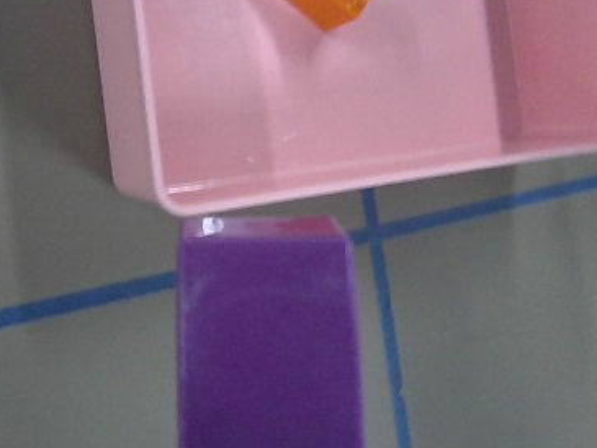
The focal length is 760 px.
Input: is the spot at pixel (411, 157) closer than 91 cm to the camera
Return a boolean.
Output: true
Input: I'd like to know how much farther the spot at pixel (591, 283) is than the spot at pixel (26, 85) from where the camera is.
Output: The depth of the spot at pixel (591, 283) exceeds that of the spot at pixel (26, 85) by 20.7 cm.
Input: I'd like the distance from the camera to the spot at pixel (517, 201).
Output: The spot at pixel (517, 201) appears at a camera distance of 56.4 cm.
Input: Quick one: depth of the spot at pixel (107, 262)?
Output: Relative to the camera, the spot at pixel (107, 262) sits at a depth of 41.7 cm.
Input: Camera-to-spot at pixel (210, 7) range?
Output: The range from the camera to the spot at pixel (210, 7) is 44.2 cm.
Input: distance from camera to the spot at pixel (157, 345)?
Output: The camera sees the spot at pixel (157, 345) at a depth of 43.3 cm.
Input: Please estimate how far the spot at pixel (591, 283) lies from the spot at pixel (411, 157).
Output: Between the spot at pixel (591, 283) and the spot at pixel (411, 157), the distance is 18.7 cm.
